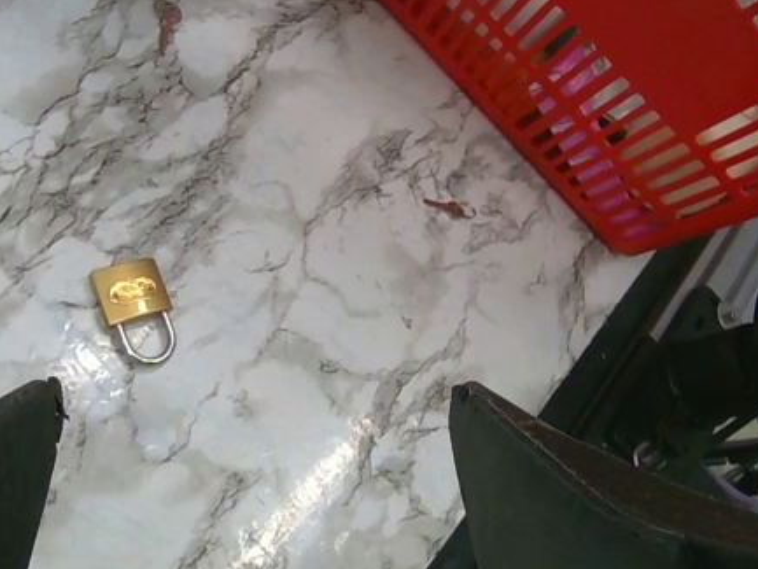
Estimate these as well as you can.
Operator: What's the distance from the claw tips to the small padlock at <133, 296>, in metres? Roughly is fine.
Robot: 0.23m from the fingertips.
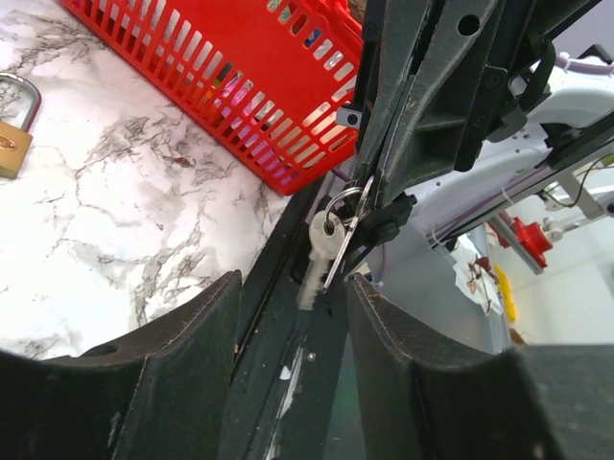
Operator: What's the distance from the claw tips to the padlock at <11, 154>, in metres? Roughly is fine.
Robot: 0.30m from the fingertips.
